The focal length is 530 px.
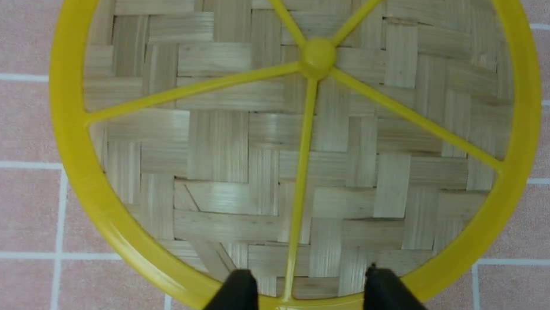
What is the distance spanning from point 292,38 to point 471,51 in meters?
0.078

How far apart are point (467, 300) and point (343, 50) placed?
12.6 cm

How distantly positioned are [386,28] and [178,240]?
120 mm

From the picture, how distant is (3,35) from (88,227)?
85mm

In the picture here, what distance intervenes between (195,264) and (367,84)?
9.9 centimetres

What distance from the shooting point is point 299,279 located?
0.672ft

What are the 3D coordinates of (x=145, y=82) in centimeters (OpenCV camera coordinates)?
(-5.0, -2.8, 21.1)

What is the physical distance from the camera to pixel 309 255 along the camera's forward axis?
0.206m

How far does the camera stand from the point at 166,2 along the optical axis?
21.7 cm

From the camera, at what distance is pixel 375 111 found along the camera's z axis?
0.215 m

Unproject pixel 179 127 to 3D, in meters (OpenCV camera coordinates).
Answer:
(-0.037, -0.010, 0.209)

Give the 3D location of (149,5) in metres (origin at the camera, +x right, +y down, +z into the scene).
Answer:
(-0.049, -0.059, 0.217)

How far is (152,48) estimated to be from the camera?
213 mm

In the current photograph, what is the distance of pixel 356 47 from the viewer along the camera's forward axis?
0.219 m

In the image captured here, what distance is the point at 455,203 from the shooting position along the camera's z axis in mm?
216

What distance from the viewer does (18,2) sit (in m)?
0.227

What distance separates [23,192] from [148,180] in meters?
0.054

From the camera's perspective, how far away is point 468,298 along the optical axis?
0.237 metres
